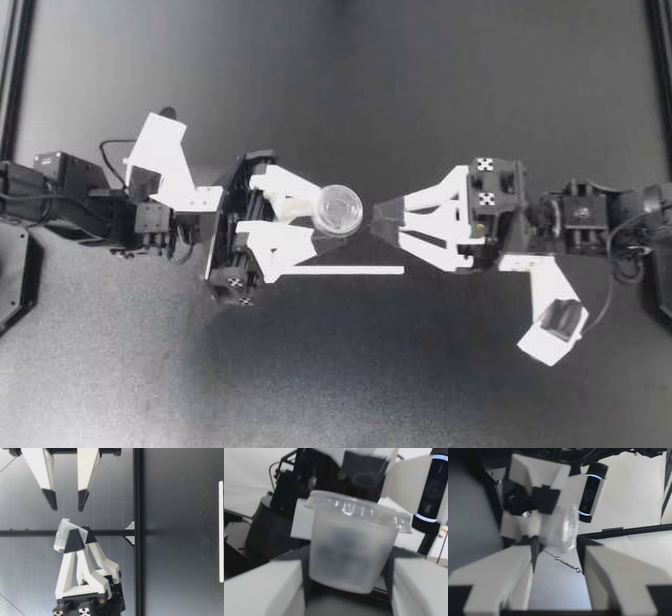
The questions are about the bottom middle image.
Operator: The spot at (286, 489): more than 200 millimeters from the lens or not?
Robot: Yes
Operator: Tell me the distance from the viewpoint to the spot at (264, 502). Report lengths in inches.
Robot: The camera is 21.8 inches from the spot at (264, 502).
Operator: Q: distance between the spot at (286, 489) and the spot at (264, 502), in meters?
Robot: I get 0.044 meters.
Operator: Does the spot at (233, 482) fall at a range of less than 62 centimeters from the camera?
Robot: No
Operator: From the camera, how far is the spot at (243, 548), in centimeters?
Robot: The depth is 53.3 centimeters.
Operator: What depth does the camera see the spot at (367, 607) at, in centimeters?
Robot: It's about 56.1 centimeters away.
